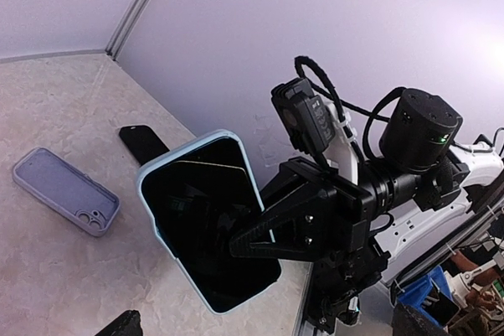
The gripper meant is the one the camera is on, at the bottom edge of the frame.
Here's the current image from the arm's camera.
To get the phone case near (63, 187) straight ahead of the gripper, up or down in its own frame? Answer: down
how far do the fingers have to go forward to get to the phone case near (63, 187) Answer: about 23.0 cm
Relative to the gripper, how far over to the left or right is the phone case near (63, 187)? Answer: 26.3 cm to the left
